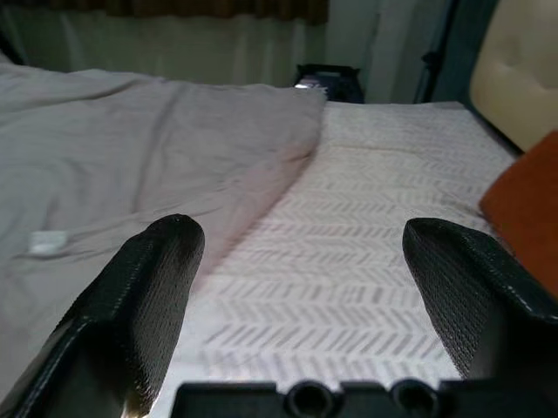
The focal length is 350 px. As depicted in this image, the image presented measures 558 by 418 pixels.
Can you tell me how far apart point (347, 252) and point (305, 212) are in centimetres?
12.2

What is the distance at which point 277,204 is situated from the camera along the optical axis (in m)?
0.647

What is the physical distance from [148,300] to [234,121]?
858mm

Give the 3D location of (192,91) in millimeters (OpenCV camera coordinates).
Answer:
(-255, -340, 1055)

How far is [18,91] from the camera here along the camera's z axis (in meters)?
0.968

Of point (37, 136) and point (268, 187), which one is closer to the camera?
point (268, 187)

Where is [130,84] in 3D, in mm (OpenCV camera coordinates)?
(-446, -370, 1070)

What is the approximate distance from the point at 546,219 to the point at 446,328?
0.506 m

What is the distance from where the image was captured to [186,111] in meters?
0.935

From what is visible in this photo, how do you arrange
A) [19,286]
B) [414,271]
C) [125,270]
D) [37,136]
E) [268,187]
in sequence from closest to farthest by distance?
[125,270] < [414,271] < [19,286] < [268,187] < [37,136]

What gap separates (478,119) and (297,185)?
0.613 m

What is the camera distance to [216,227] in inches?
21.39

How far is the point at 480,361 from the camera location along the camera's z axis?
0.228ft

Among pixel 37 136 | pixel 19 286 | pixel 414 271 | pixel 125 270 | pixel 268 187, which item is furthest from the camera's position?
pixel 37 136

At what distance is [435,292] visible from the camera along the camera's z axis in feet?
0.284

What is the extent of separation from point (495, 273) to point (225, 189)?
0.577 m

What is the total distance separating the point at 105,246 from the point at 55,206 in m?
0.175

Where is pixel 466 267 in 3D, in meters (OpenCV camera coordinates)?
(0.039, 0.013, 0.073)

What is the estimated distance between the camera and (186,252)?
92 millimetres

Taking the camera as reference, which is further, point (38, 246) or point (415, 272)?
point (38, 246)

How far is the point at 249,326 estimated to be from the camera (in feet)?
1.411

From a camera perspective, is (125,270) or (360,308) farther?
(360,308)

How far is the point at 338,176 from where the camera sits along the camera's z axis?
0.736m
